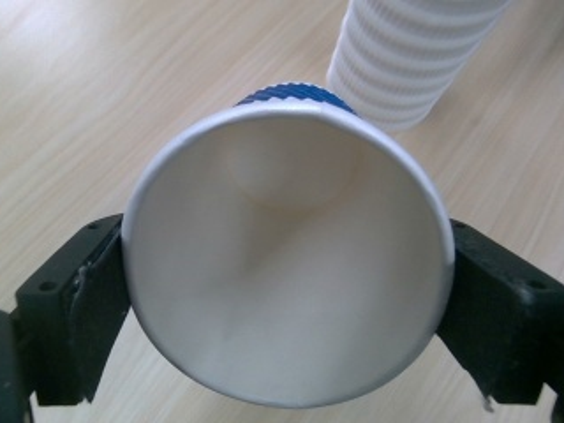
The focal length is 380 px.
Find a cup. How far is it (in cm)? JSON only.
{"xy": [288, 233], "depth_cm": 13.4}
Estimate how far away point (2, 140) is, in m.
0.26
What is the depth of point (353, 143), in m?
0.12
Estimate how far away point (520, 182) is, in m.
0.25
